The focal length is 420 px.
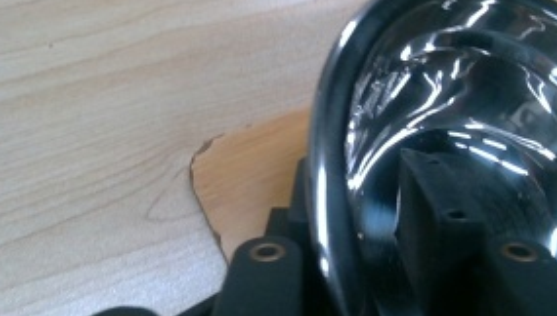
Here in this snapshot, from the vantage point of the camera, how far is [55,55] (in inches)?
5.82

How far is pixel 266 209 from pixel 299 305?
7.3 centimetres

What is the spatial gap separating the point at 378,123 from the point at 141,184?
0.075 meters

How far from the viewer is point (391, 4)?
0.100 m

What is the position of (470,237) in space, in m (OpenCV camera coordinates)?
(0.033, 0.014, 0.070)

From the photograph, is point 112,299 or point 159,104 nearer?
point 112,299

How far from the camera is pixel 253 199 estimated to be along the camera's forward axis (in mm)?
134

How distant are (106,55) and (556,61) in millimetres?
151

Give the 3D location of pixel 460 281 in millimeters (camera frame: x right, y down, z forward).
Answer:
(33, 22, 73)

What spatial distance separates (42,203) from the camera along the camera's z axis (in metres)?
0.128

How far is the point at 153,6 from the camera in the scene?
0.531 feet

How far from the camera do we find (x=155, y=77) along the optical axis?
0.492 feet

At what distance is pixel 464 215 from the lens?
72mm

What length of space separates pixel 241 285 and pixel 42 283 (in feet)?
0.264

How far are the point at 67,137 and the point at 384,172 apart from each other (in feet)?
0.321

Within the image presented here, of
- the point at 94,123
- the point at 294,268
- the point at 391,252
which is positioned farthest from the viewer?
the point at 94,123

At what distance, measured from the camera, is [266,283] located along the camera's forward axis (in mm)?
65

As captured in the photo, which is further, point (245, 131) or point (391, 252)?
point (245, 131)

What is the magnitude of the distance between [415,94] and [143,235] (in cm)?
9.4

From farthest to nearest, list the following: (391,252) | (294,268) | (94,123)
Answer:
(94,123) > (391,252) > (294,268)

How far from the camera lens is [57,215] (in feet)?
0.416

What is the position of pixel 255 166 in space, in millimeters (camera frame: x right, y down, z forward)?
(-7, 3, 138)

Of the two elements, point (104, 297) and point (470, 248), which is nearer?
point (470, 248)
